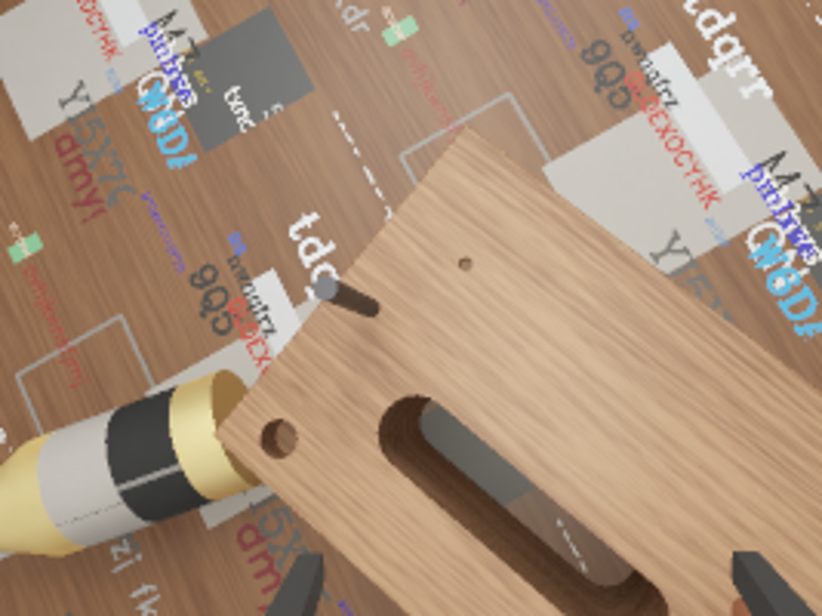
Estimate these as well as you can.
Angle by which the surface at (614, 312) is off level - 0°
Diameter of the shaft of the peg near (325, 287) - 0.006 meters
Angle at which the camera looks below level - 78°
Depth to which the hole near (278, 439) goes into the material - 0.013 meters
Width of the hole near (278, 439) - 0.011 meters
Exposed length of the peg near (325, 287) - 0.045 meters
